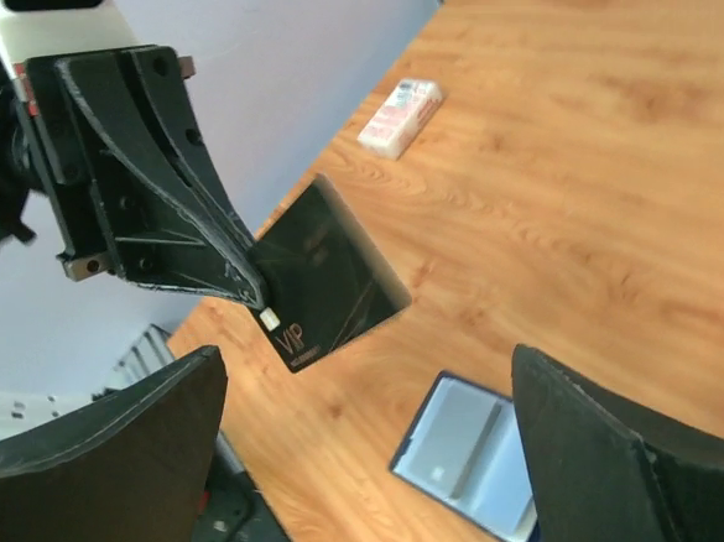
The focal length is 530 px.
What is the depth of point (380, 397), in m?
0.524
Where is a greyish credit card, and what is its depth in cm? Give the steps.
Position in the image: (338, 291)
Edges: (272, 223), (354, 338)
Apparent size = sqrt((354 - 272)^2 + (338 - 223)^2) = 141 px
Physical size: about 5.4 cm
Distance from the camera = focal length * physical size / apparent size = 530 * 5.4 / 141 = 20.3 cm
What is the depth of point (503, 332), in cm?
48.7
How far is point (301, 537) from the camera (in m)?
0.495
